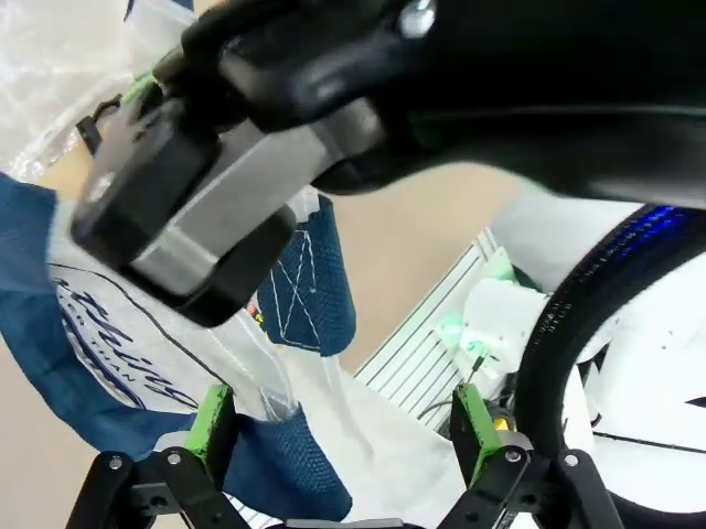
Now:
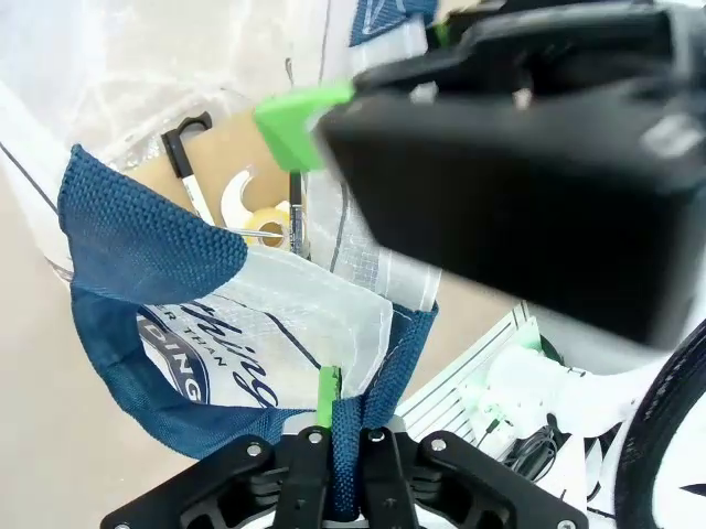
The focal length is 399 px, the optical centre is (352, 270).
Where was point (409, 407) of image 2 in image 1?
[385, 360]
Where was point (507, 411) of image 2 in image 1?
[491, 346]
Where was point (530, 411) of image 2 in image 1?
[513, 343]
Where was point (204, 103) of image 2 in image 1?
[116, 84]
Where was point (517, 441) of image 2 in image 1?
[508, 375]
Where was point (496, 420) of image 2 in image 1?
[481, 357]
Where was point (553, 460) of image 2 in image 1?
hidden
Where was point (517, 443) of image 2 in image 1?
[508, 377]
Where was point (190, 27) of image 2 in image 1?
[92, 13]
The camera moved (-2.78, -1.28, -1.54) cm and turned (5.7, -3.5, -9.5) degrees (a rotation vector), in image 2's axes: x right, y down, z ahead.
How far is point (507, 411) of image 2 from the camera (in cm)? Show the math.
In image 1: (491, 346)
Lens distortion: too large to triangulate
Depth ≈ 68.0 cm
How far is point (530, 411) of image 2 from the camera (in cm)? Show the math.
In image 1: (513, 343)
Lens distortion: too large to triangulate
Depth ≈ 63.4 cm
